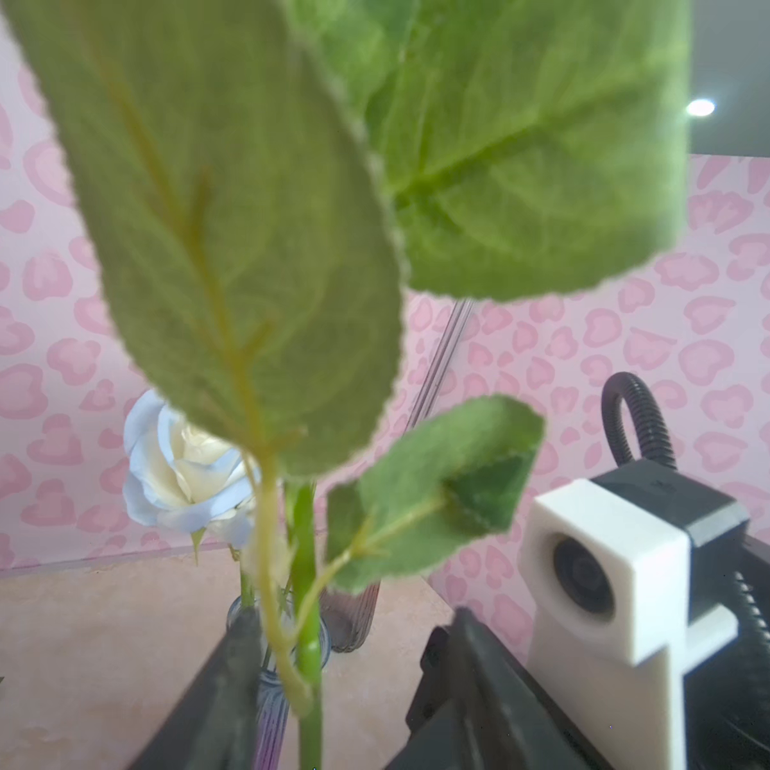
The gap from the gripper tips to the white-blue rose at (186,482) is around eleven centimetres.
